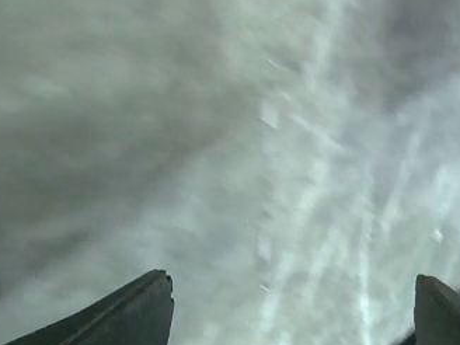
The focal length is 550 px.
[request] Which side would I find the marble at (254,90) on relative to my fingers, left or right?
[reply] left
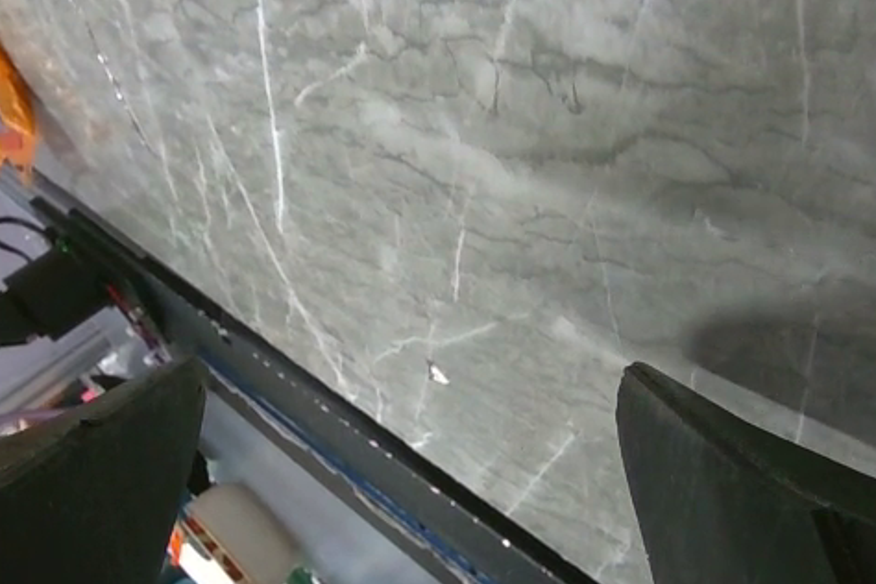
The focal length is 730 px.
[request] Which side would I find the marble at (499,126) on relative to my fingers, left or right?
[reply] right
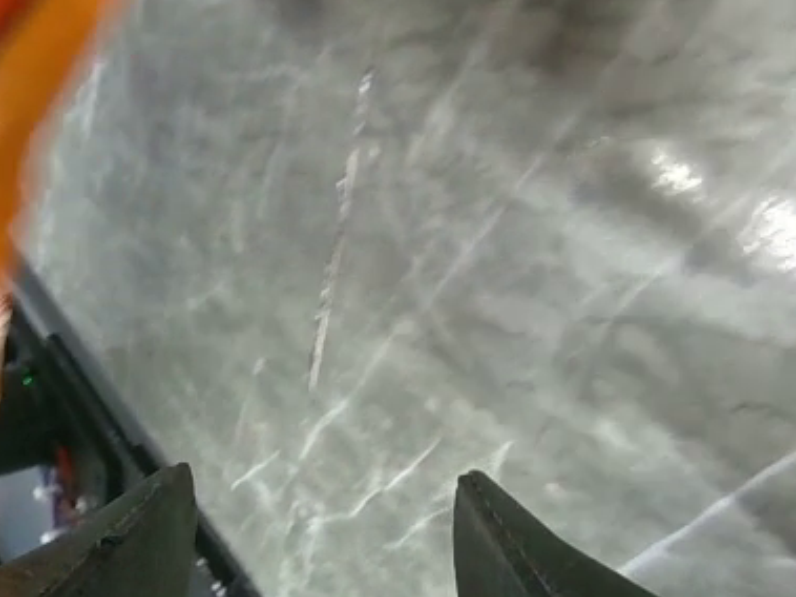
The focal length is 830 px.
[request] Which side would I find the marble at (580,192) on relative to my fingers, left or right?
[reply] right
